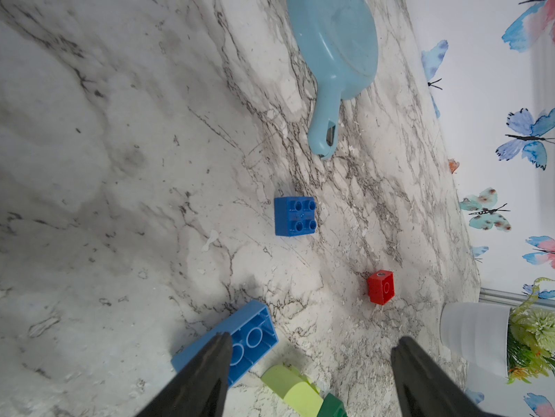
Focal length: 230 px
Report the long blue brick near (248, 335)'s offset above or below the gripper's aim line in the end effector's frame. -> Move the gripper 0.058 m down.
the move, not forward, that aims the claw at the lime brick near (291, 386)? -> About 0.014 m left and 0.105 m down.
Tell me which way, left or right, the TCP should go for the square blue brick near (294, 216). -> It's left for the square blue brick near (294, 216).
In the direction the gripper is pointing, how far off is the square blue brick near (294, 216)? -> Looks like 0.114 m.
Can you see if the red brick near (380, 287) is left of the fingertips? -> no
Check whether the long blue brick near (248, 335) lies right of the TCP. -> no
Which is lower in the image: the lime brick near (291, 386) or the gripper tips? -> In the image, the lime brick near (291, 386) appears lower than the gripper tips.
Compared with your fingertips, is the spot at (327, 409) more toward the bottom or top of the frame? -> The spot at (327, 409) is nearer the bottom of the frame than the fingertips.
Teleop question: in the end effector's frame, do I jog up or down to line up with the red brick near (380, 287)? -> It's down.
